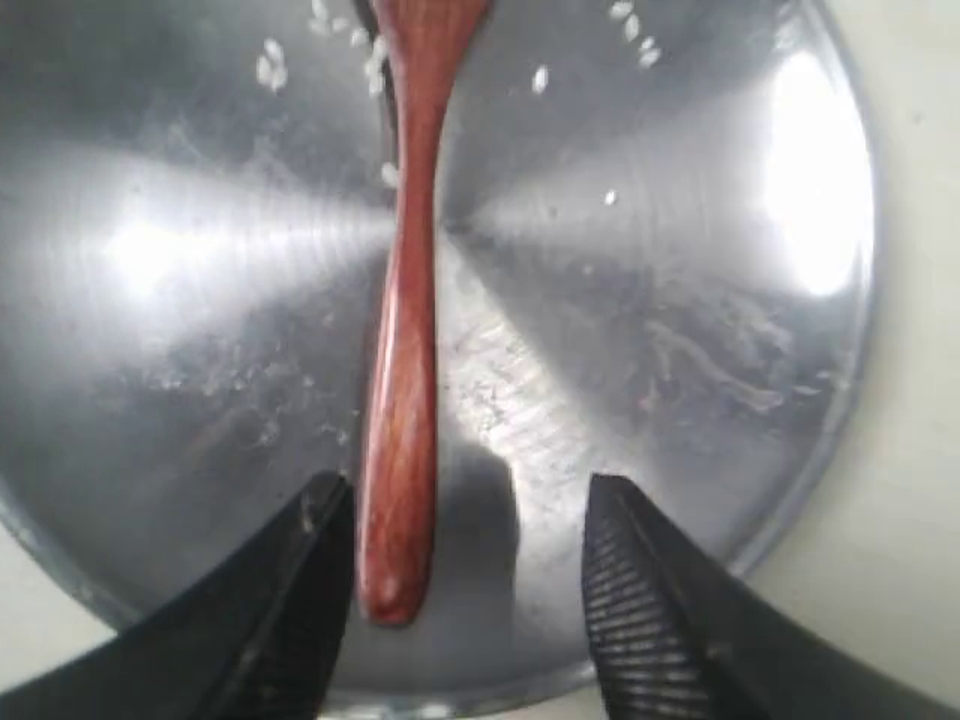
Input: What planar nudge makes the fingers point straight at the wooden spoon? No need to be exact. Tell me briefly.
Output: Just 0 inches to the left and 3 inches up.
